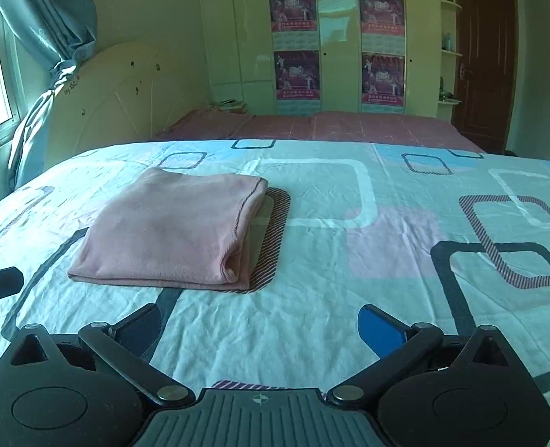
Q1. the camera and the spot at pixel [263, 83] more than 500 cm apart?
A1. no

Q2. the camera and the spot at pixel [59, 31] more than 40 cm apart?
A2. yes

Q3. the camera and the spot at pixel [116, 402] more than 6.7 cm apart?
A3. no

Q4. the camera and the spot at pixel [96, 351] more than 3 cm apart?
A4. yes

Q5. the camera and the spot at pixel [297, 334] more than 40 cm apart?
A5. no

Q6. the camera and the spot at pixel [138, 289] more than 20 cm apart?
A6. yes

